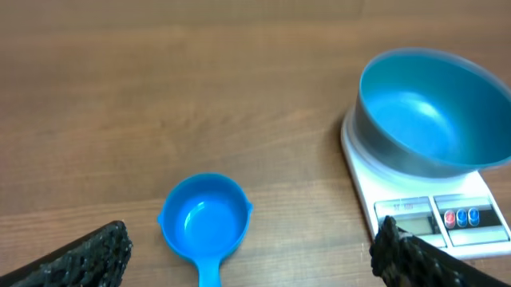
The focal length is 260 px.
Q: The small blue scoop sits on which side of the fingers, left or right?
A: left
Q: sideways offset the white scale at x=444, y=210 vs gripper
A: 21.5 cm right
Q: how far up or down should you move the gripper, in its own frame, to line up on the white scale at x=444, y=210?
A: 12.5 cm down
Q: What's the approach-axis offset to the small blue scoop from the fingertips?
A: 15.9 cm
